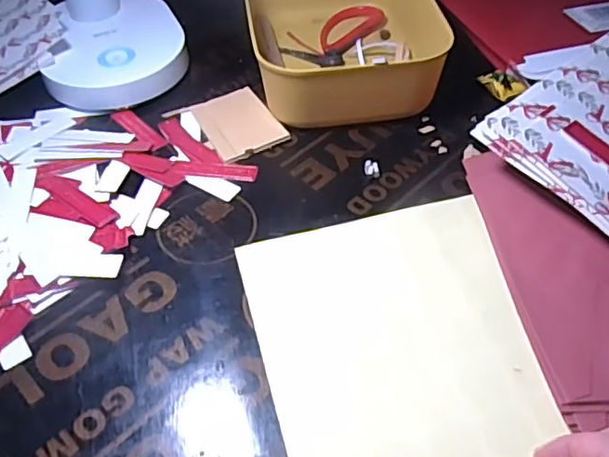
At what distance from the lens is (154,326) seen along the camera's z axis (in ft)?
1.053

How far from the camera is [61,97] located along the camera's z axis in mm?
452

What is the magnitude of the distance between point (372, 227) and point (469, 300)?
0.248ft

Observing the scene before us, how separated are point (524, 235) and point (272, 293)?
0.488ft

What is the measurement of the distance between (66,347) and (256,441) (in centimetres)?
11.8

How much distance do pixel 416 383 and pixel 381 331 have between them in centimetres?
3.6

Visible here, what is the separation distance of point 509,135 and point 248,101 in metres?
0.204

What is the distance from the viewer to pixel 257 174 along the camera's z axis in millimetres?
399

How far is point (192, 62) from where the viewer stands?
19.63 inches

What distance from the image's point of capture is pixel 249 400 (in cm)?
29.0

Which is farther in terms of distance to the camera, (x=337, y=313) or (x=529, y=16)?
(x=529, y=16)

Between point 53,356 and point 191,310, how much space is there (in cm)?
7.6

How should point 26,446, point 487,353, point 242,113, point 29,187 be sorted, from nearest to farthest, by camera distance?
point 26,446 → point 487,353 → point 29,187 → point 242,113

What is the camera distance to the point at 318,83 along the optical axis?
38.8cm

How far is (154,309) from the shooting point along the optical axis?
329 mm

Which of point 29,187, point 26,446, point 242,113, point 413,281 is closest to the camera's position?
point 26,446

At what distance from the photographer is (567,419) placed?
270mm

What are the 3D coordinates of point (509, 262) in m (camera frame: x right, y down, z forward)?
(0.116, 0.019, 0.332)

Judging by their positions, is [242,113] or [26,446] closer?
[26,446]

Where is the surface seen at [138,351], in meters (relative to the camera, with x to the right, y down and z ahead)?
(-0.089, 0.065, 0.310)

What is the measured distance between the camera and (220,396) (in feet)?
0.957

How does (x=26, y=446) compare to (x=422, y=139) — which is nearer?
(x=26, y=446)

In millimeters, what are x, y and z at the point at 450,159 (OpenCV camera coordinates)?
(100, -47, 403)
